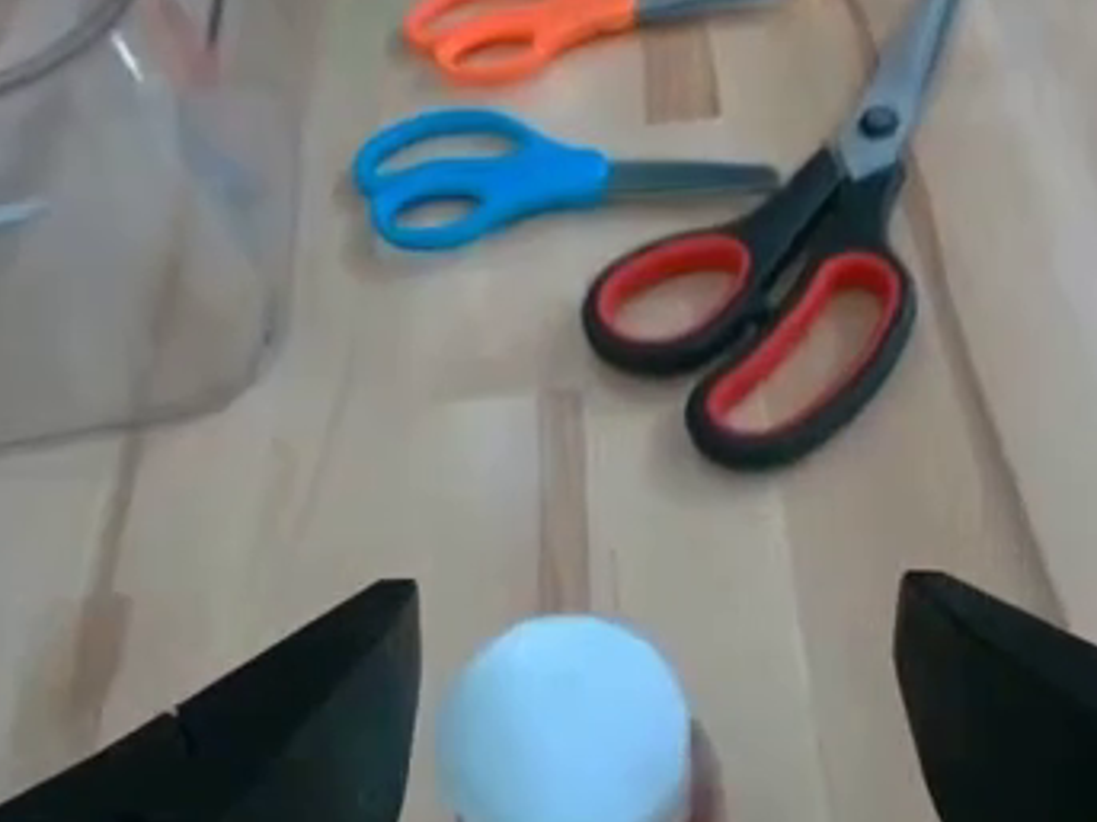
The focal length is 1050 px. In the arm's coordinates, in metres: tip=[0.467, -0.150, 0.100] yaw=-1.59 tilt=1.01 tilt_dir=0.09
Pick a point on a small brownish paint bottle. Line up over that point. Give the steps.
Small brownish paint bottle: pixel (564, 769)
Spot straight below the gripper: (689, 659)
Offset right in the image ≈ -0.014 m
Offset up in the image ≈ -0.011 m
Image right, in the arm's axes = (cos(yaw), sin(yaw)) = (cos(-1.59), sin(-1.59)) = (-0.019, -1.000)
Image up, in the arm's axes = (-sin(yaw), cos(yaw)) = (1.000, -0.019)
Move = offset right × image right + offset up × image up = -0.014 × (-0.019, -1.000) + (-0.011) × (1.000, -0.019) = (-0.011, 0.014) m
Target = tip + move = (0.467, -0.150) + (-0.011, 0.014) = (0.456, -0.136) m
Distance to move = √((-0.011)² + 0.014²) = 0.018 m
Lined up before the move (within 0.02 m)? 0.018 < 0.02, so yes
